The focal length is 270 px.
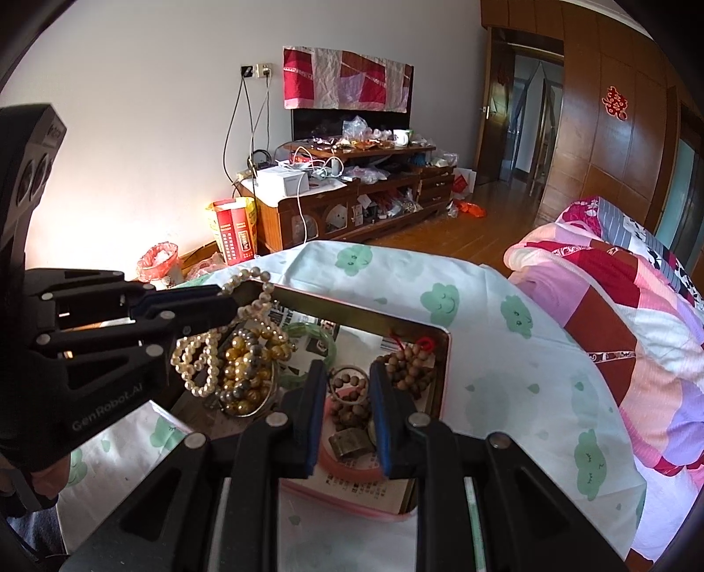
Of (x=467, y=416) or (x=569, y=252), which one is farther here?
(x=569, y=252)

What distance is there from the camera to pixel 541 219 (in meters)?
2.21

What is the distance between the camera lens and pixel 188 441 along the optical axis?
2.45 inches

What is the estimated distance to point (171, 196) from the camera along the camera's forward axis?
3.583 feet

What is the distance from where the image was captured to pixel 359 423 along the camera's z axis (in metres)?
0.17

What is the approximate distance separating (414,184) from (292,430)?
173.3cm

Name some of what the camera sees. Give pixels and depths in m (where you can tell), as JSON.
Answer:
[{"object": "pearl necklace", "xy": [207, 352]}, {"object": "cluttered TV cabinet", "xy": [352, 194], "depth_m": 1.276}, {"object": "thin ring", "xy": [350, 385]}, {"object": "metal tin", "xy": [387, 318], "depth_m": 0.220}, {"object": "green bangle", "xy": [314, 335]}]

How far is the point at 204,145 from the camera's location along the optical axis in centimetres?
105.1

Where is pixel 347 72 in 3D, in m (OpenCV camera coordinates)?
(0.022, -1.223, 1.068)

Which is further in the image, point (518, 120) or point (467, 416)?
point (518, 120)

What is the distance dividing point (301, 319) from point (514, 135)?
435.1cm

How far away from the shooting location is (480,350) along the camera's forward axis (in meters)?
0.24

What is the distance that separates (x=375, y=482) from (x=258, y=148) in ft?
4.92

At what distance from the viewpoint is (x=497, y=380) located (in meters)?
0.21

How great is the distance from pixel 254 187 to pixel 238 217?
0.539 ft

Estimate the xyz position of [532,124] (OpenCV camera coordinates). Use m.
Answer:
(3.038, -2.826, 2.831)

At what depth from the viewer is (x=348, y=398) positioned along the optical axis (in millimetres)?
187

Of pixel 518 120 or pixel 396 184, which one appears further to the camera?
pixel 518 120
